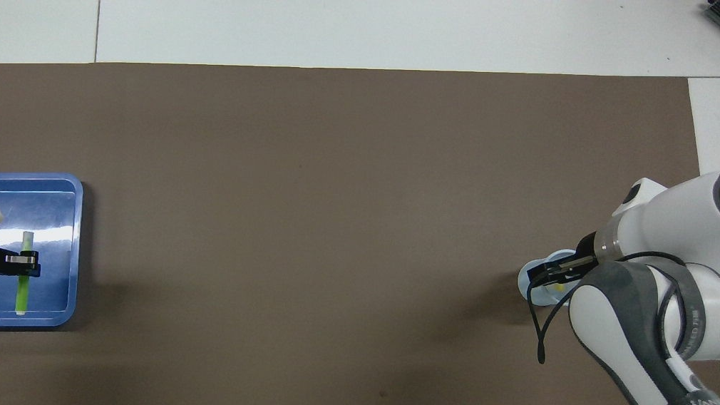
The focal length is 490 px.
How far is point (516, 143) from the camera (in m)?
0.923
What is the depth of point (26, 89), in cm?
92.4
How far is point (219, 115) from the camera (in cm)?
92.3
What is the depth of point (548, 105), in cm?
93.0
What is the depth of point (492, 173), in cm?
90.7
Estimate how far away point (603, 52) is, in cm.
94.4
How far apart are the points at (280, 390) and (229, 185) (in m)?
0.378
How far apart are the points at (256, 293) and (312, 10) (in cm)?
56.5
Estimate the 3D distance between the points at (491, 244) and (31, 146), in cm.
86.2
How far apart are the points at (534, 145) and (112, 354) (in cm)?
86.1
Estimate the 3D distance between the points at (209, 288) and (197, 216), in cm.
13.4
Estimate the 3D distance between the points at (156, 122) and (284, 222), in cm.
31.1
